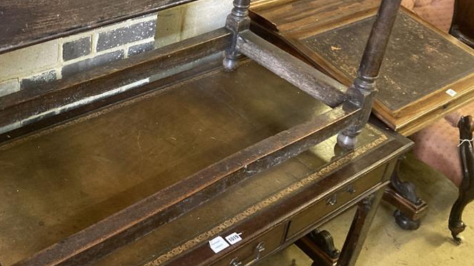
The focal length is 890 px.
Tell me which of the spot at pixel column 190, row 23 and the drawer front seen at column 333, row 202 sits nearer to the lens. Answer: drawer front seen at column 333, row 202
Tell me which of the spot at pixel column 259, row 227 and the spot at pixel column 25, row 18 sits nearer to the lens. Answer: spot at pixel column 25, row 18
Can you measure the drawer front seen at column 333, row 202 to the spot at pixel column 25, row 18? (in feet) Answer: 3.6
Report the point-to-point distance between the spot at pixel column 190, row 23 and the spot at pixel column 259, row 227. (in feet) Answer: 2.8
